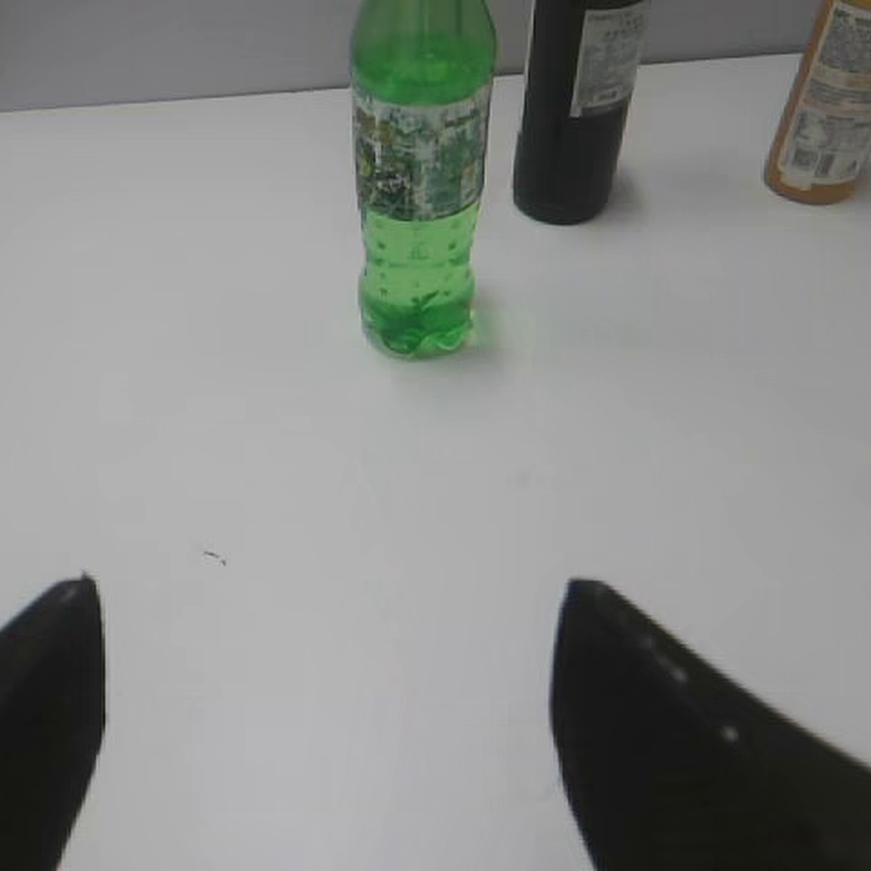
To keep the translucent green plastic bottle at pixel (421,53) from colliding with the wine bottle at pixel (583,40), which sideways direction in the image should it not be moved, left or right? -> right
Which way should the wine bottle at pixel (583,40) slide to get farther from the centre of the photo, right or left? -> right
